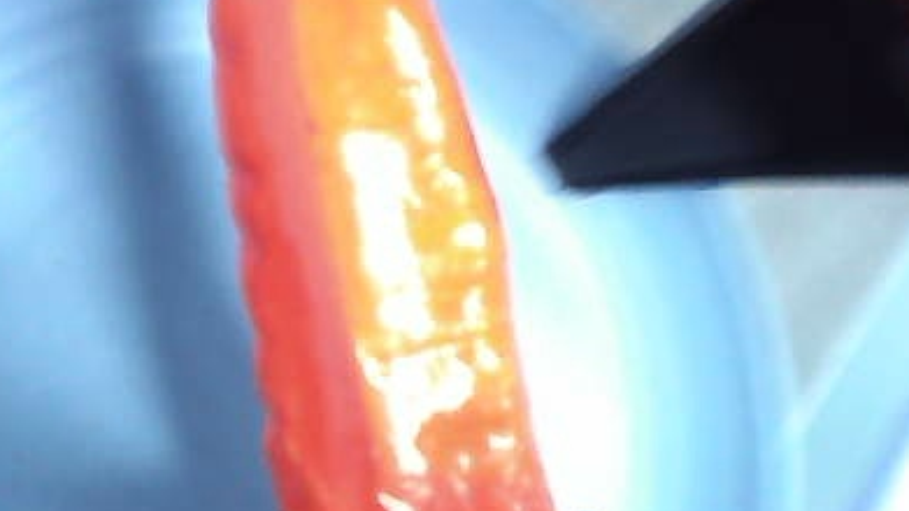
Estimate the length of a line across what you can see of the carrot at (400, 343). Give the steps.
True size ≈ 3.3 cm
Edge pixels: (259, 368), (513, 323)
Size in pixels = √((513 − 259)² + (368 − 323)²) = 258 px
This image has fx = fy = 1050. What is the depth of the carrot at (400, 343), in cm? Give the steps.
Depth = focal length × true size / size in pixels = 1050 × 3.3 / 258 = 13.4 cm
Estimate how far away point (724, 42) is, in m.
0.205
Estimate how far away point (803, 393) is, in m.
0.365
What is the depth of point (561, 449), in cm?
29.8
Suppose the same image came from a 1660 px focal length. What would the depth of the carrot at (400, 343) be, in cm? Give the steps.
Depth = focal length × true size / size in pixels = 1660 × 3.3 / 258 = 21.2 cm
